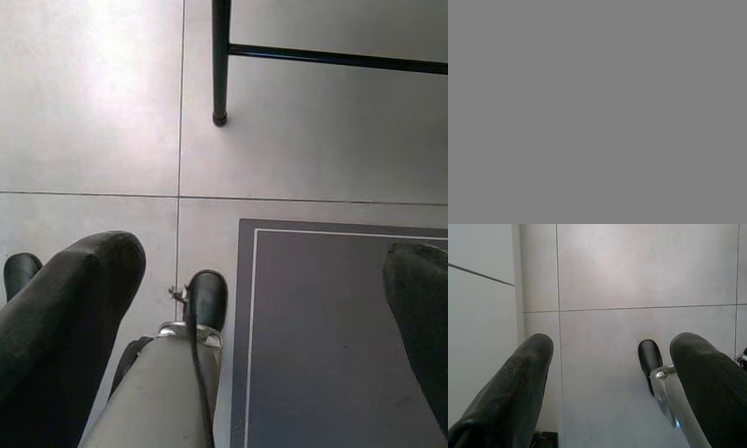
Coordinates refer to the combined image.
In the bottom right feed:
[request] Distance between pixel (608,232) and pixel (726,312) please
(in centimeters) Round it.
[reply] 47
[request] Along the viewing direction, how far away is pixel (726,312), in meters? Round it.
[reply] 0.60
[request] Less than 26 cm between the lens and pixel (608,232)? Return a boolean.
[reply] false
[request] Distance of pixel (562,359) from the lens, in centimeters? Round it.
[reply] 69
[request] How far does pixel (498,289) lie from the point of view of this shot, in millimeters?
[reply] 514
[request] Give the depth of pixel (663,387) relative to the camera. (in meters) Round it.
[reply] 0.31
